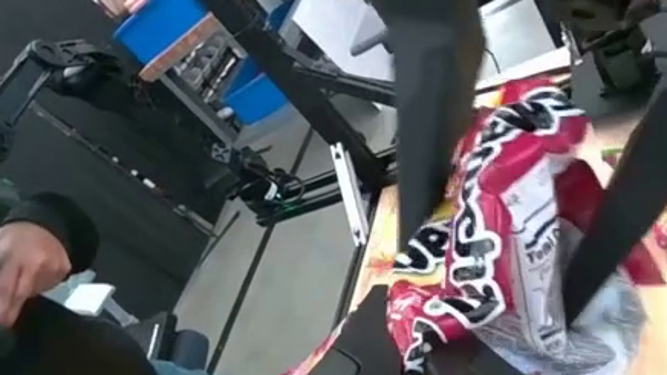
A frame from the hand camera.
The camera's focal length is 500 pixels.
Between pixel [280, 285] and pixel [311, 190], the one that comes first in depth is pixel [311, 190].
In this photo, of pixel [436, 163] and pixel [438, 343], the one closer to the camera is pixel [438, 343].
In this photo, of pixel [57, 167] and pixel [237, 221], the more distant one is pixel [237, 221].
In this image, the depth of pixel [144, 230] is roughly 2.99 meters.
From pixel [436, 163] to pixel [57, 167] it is 3.08 meters.
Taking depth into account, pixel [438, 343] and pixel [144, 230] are 3.14 meters apart.
